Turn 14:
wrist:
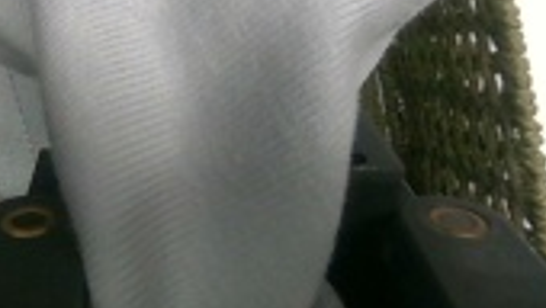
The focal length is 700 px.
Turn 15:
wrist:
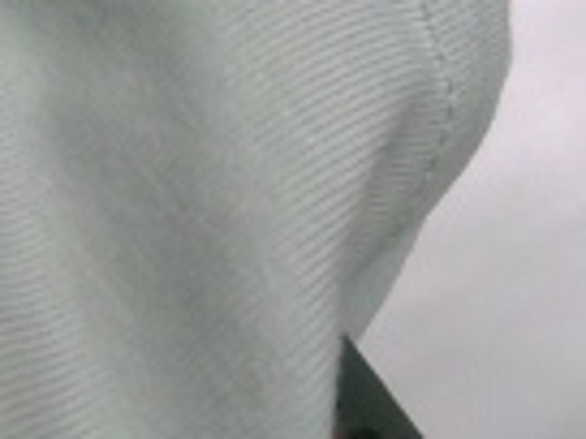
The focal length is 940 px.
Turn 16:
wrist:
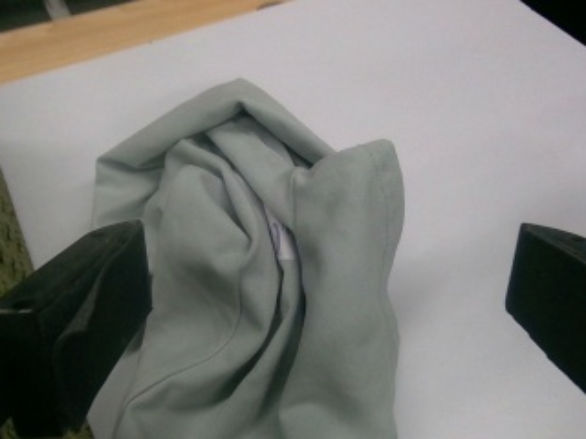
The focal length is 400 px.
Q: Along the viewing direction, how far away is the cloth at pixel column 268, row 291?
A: 173 mm.
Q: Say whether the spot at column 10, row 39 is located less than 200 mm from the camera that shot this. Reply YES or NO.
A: NO.
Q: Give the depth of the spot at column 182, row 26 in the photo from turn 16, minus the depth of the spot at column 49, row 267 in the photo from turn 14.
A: 332 mm.
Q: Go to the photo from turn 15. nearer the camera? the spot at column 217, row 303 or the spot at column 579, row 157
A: The spot at column 217, row 303.
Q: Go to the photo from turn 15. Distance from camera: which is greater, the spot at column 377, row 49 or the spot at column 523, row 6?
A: The spot at column 523, row 6.
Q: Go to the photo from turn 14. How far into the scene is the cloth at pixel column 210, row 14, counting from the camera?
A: 72 mm.
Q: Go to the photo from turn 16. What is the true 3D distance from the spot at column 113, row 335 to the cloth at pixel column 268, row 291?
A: 101 mm.
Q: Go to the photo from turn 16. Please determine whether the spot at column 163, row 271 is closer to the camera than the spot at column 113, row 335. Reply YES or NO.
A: NO.
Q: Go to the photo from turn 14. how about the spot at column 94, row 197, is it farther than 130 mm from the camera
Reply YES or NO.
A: NO.
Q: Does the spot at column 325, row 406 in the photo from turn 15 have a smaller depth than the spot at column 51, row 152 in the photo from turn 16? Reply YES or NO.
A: YES.
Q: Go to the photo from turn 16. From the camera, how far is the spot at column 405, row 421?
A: 218 mm.
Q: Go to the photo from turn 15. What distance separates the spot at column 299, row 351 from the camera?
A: 70 mm.
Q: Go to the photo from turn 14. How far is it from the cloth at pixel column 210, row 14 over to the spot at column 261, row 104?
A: 11 mm.
